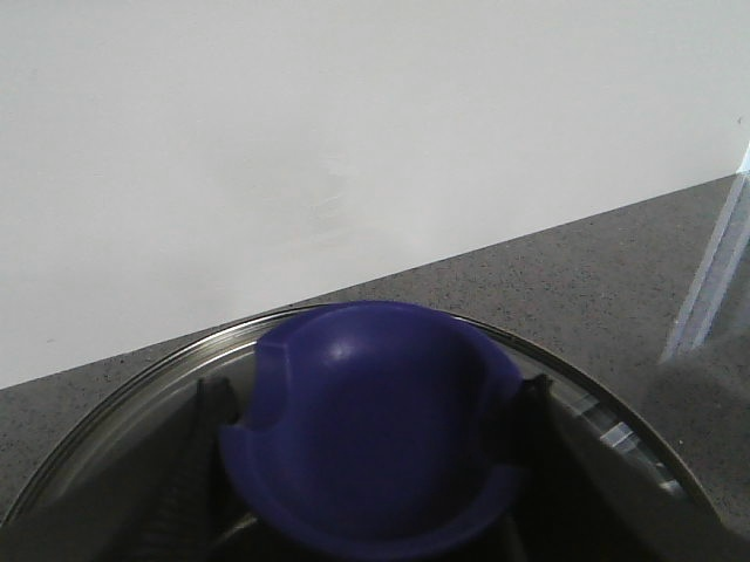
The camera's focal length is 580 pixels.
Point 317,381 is 0.192 metres above the work surface.
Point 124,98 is 0.165 metres above the work surface.
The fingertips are 0.190 metres off the work surface.
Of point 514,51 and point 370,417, point 370,417 is higher.
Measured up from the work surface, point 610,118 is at 0.094 metres.
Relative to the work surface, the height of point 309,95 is 0.152 metres.
